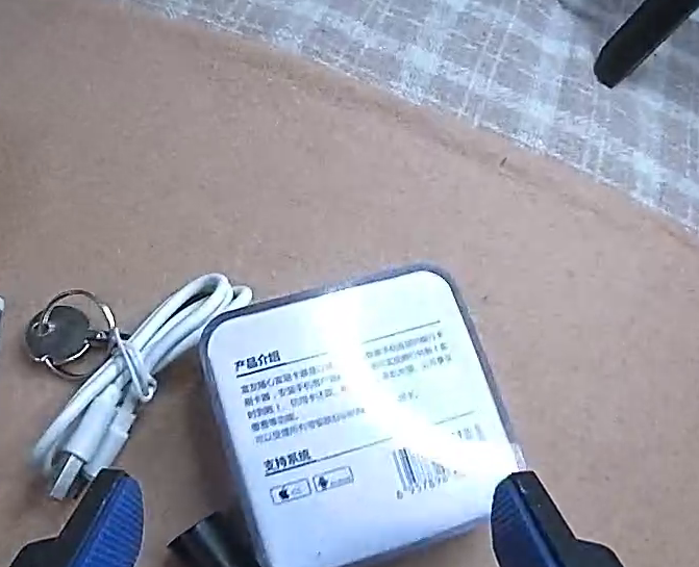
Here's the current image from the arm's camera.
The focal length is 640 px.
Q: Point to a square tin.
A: (349,420)
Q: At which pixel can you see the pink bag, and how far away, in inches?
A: Not found
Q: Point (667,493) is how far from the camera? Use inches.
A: 7.0
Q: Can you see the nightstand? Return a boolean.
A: False
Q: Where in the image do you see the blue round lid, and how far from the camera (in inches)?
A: No blue round lid visible
